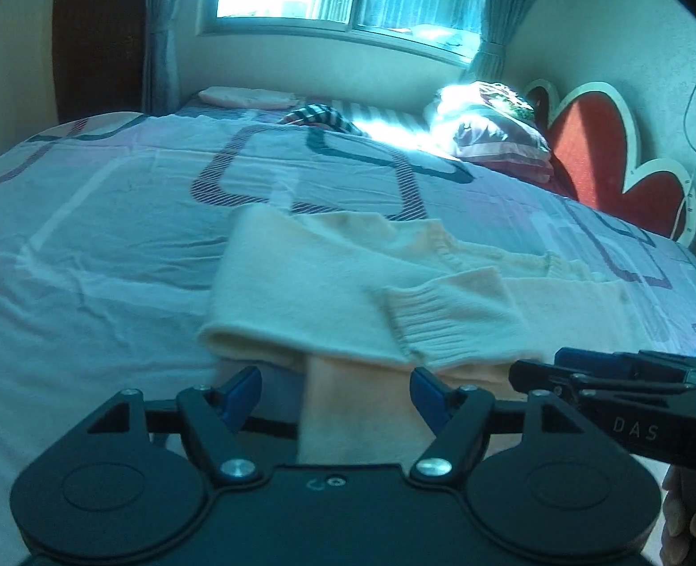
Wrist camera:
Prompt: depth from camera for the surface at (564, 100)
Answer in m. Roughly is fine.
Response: Around 1.27 metres.

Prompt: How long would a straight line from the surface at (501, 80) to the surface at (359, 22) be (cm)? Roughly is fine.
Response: That's roughly 92 centimetres.

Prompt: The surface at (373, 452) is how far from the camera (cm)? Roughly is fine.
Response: It's about 15 centimetres away.

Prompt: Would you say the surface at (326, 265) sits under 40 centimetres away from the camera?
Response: yes

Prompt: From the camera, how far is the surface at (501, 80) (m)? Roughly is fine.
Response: It's about 1.59 metres away.

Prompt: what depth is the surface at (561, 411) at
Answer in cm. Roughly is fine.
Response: The surface at (561, 411) sits about 8 centimetres away.

